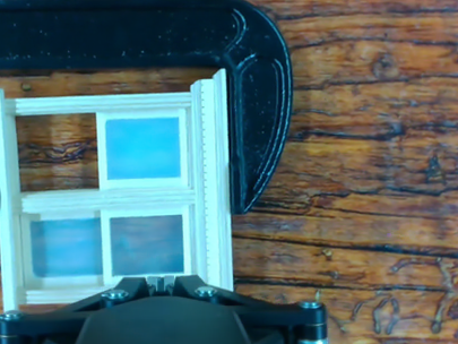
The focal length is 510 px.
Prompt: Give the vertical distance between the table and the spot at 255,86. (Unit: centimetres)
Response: 1.5 centimetres

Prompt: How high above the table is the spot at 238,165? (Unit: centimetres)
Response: 2.4 centimetres

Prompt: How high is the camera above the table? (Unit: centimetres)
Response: 34.3 centimetres

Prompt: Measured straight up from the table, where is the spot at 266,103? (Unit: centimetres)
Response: 1.5 centimetres

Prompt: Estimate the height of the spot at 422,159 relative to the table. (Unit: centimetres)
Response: 0.0 centimetres

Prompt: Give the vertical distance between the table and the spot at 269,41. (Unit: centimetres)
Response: 1.5 centimetres

